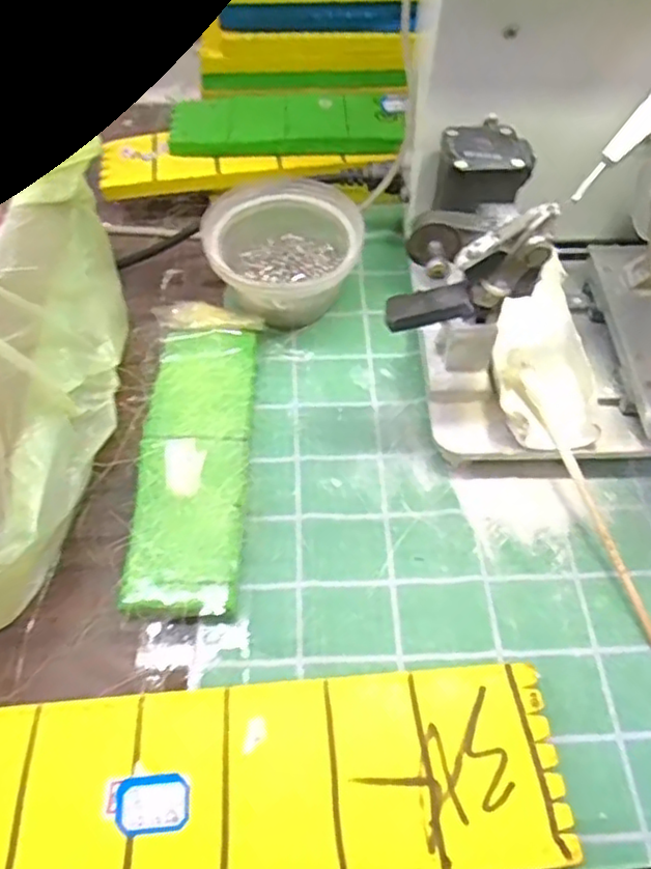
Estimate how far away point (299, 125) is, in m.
0.508
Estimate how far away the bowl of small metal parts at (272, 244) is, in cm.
45.3
